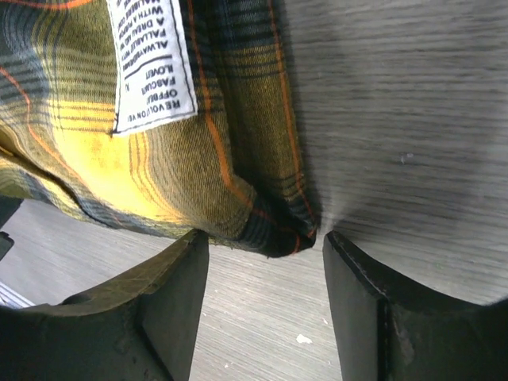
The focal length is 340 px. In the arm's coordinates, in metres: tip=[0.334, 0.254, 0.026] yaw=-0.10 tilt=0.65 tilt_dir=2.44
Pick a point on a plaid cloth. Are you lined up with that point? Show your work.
Plaid cloth: at (202, 174)
Going straight down, the gripper lands at: (265, 236)
Error right in the picture ≈ -0.006 m
Error up in the picture ≈ 0.040 m
Picture right, in the arm's axes = (cos(yaw), sin(yaw)) = (cos(-0.10), sin(-0.10)) = (0.995, -0.100)
Picture up, in the arm's axes = (-sin(yaw), cos(yaw)) = (0.100, 0.995)
Move = error right × picture right + error up × picture up = -0.006 × (0.995, -0.100) + 0.040 × (0.100, 0.995) = (-0.002, 0.040) m
Target = tip + move = (0.334, 0.254) + (-0.002, 0.040) = (0.332, 0.294) m
Distance to move = √((-0.002)² + 0.040²) = 0.040 m
Lined up (within 0.02 m)? 0.040 ≥ 0.02, so no
